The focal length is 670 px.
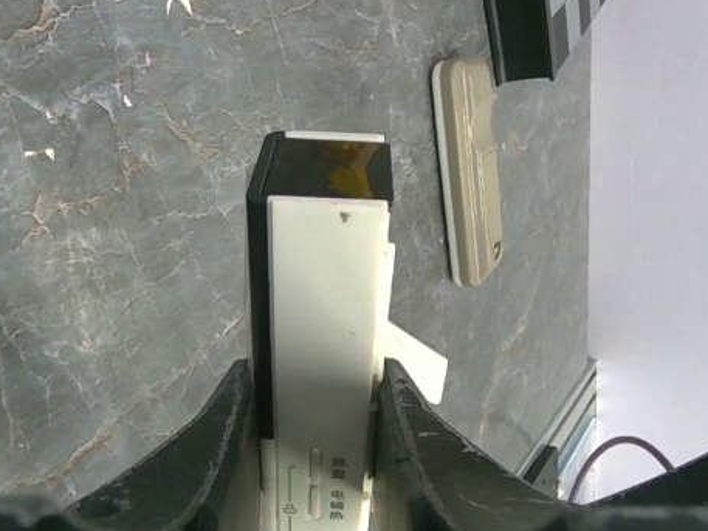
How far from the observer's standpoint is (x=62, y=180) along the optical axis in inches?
7.04

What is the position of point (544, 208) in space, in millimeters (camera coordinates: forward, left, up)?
(583, -163, 49)

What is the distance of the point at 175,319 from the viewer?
21.7cm

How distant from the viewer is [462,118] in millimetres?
370

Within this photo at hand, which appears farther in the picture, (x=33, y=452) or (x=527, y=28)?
(x=527, y=28)

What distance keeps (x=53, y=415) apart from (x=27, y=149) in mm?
72

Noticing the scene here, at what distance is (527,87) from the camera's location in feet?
1.718

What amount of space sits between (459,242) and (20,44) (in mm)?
272

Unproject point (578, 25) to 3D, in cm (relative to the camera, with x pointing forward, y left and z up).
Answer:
(49.2, -16.1, 17.2)

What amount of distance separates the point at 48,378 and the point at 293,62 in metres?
0.153

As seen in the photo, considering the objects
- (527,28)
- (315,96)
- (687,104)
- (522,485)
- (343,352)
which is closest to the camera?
(522,485)

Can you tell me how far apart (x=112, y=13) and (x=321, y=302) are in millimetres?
129

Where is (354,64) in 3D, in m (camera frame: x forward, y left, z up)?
(0.304, 0.000, 0.090)

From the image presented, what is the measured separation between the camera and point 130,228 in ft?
0.653

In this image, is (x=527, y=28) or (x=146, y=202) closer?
(x=146, y=202)

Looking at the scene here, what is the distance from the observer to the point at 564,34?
461mm

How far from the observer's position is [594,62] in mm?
735

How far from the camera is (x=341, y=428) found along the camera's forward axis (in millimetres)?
126

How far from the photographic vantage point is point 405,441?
0.096 metres

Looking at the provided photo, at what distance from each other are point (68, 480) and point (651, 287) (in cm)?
70.4

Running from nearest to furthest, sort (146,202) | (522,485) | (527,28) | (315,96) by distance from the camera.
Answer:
(522,485), (146,202), (315,96), (527,28)

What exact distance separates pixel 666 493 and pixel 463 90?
242 millimetres

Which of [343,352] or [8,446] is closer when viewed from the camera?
[343,352]
